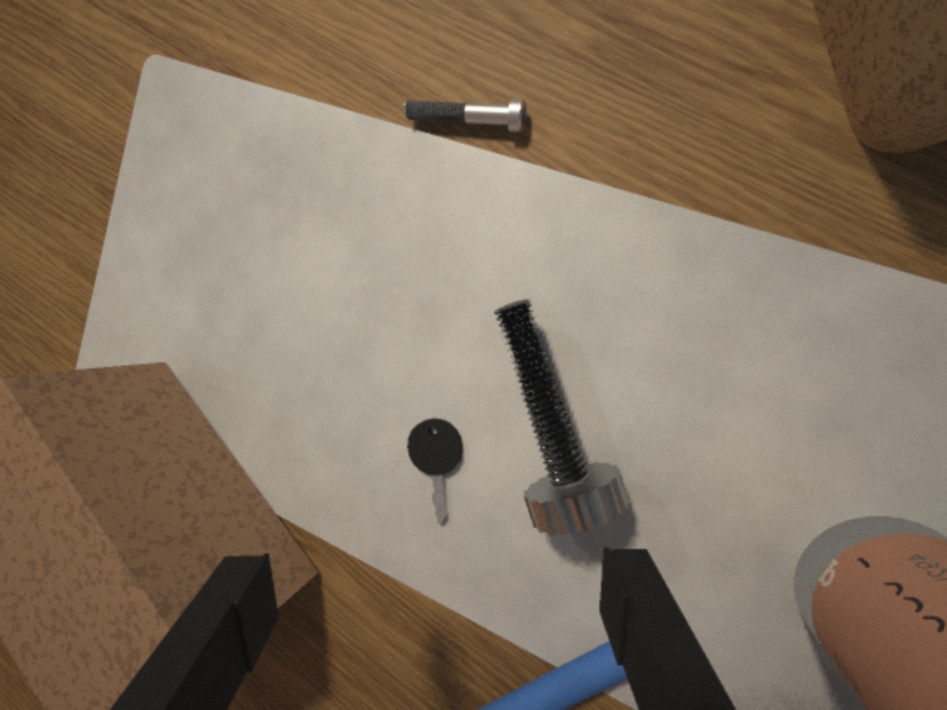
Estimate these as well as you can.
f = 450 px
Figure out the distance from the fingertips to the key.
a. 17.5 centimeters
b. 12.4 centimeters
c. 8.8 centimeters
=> c
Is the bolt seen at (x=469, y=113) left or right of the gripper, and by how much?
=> right by 0.9 centimeters
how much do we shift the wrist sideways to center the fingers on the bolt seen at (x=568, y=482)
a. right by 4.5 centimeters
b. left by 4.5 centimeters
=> a
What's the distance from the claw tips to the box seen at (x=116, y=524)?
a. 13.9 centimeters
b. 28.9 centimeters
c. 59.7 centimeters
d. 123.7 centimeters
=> a
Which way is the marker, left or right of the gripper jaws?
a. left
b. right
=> b
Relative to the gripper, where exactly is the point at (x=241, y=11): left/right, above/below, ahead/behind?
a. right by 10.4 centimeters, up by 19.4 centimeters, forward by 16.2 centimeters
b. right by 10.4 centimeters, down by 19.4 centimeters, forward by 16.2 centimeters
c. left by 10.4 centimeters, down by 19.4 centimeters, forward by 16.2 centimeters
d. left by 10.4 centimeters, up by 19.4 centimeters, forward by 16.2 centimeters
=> d
